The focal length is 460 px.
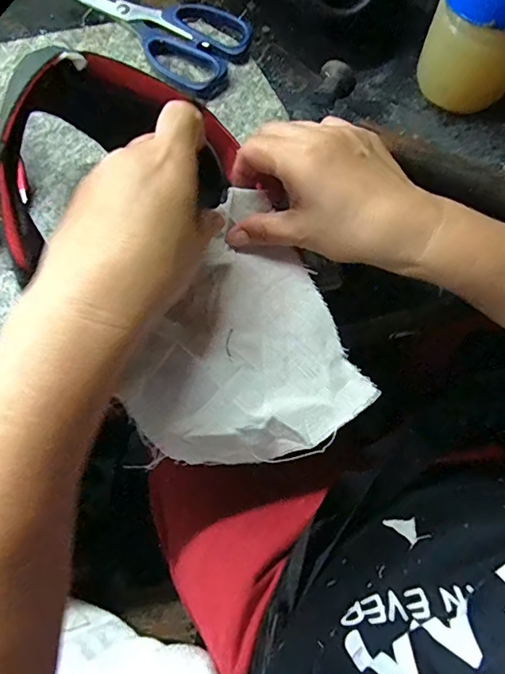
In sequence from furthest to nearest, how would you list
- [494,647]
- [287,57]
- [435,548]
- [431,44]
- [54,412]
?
[287,57] → [431,44] → [435,548] → [494,647] → [54,412]

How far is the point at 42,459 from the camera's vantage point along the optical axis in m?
0.17

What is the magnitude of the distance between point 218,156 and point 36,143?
0.15 meters

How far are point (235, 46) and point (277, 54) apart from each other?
0.05 meters

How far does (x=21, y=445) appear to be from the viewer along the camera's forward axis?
165mm

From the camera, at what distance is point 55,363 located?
6.63 inches

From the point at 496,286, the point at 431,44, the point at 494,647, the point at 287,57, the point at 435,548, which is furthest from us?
the point at 287,57

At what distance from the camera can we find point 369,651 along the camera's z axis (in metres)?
0.25

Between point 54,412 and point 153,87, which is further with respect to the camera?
point 153,87

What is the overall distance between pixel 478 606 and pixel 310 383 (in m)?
0.13

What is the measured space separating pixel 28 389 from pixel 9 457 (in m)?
0.02

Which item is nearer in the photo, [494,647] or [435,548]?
[494,647]

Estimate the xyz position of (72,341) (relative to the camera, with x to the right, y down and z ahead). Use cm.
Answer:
(-6.7, 0.2, 17.2)

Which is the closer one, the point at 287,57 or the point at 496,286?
the point at 496,286

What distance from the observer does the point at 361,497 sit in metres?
0.37

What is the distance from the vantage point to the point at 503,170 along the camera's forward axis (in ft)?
1.18

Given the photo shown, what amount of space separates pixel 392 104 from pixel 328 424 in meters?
0.28

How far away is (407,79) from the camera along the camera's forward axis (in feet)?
1.26

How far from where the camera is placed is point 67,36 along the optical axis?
0.38 m

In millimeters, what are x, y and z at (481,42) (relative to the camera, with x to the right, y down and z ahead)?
(157, -202, 313)

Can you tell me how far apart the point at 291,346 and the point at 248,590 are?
24.8 centimetres

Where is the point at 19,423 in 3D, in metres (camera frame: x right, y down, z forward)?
(-0.083, 0.030, 0.165)

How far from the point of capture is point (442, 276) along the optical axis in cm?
26.1
